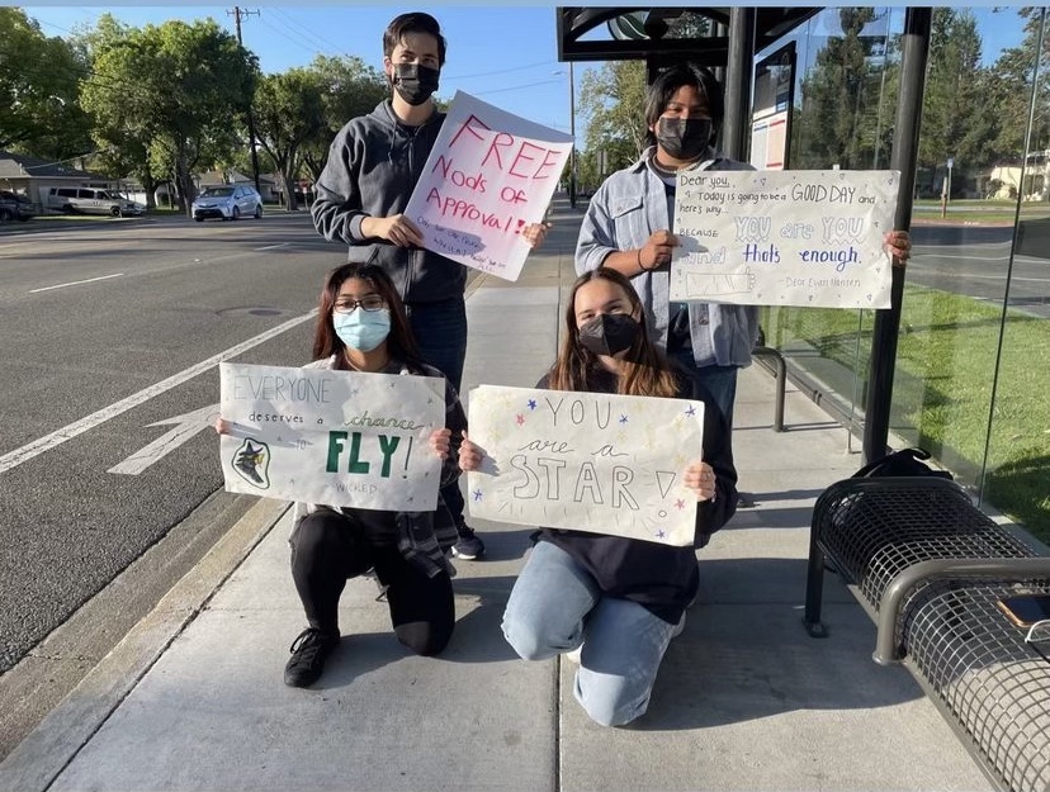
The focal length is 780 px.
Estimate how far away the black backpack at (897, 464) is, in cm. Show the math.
Opposite edges: (853, 475), (953, 477)
True size ≈ 38.7 cm
Size in pixels = √((953 − 853)² + (477 − 475)²) = 100 px
Depth = focal length × true size ÷ size in pixels = 780 × 38.7 ÷ 100 = 301.9 cm
